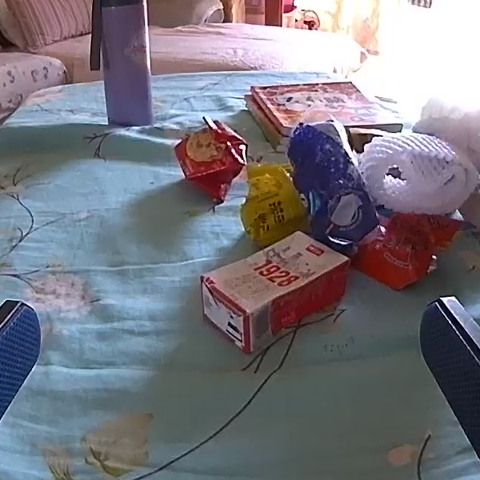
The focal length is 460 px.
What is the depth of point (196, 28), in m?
2.237
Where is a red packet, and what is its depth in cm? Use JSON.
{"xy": [209, 155], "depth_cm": 43.1}
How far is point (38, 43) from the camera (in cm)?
197.6
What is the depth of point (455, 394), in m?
0.084
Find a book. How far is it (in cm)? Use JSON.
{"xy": [288, 105], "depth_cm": 57.6}
